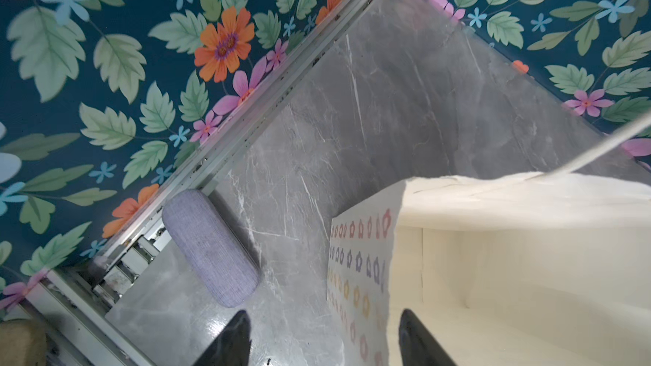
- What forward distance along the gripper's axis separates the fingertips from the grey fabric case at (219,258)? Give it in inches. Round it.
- 7 inches from the fingertips.
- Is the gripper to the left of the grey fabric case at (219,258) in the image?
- no
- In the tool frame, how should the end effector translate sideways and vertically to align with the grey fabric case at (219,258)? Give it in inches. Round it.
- You'd move 5 inches left and 5 inches down.
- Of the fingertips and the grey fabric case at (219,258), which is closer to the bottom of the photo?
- The fingertips are nearer the bottom of the photo than the grey fabric case at (219,258).
